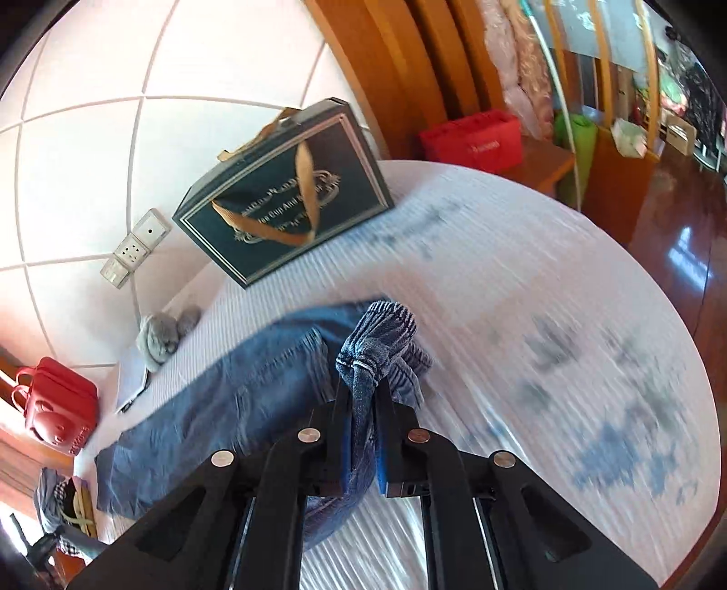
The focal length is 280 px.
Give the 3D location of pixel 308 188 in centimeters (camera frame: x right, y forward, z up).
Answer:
(-7.2, 36.9, 16.7)

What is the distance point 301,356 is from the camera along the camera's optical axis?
0.319 m

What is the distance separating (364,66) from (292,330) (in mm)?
695

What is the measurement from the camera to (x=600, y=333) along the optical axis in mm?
217

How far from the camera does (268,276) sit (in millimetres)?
474

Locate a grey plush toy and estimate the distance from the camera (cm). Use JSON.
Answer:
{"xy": [159, 336], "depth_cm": 44.4}

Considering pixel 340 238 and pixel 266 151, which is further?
pixel 340 238

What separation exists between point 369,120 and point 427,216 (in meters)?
0.474

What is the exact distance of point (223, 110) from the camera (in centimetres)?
53.4

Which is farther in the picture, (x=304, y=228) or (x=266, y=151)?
(x=304, y=228)

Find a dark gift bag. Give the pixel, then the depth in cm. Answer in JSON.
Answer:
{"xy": [286, 195], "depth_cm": 37.4}

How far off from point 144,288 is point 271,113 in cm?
63.7

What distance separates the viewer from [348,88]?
65.2cm

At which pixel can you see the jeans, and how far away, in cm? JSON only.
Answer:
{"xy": [255, 386], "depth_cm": 32.6}

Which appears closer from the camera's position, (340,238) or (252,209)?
(252,209)

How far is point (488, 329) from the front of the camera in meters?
0.279

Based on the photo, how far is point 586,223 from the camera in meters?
0.288

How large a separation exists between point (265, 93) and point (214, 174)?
1.390 feet

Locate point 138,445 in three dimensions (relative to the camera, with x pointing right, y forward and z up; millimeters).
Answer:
(-425, 368, -269)

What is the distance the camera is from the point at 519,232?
0.326 metres
